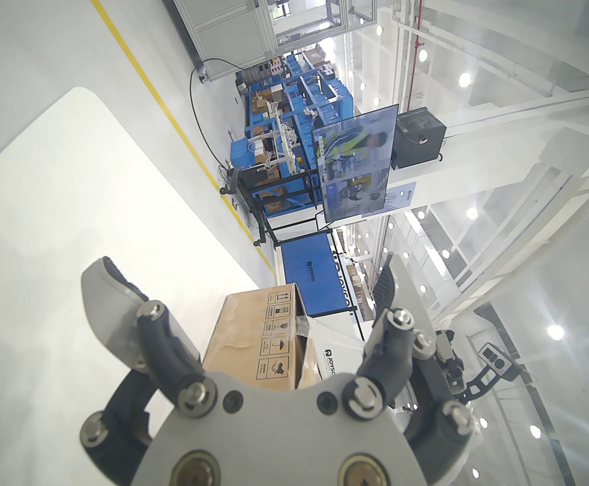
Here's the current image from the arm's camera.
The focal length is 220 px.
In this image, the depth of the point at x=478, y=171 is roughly 321 cm.
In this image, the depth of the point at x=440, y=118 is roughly 354 cm.
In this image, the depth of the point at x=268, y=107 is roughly 424 cm.
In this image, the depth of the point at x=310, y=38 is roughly 243 cm.
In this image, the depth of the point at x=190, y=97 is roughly 203 cm.
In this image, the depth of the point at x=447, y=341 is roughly 37 cm.
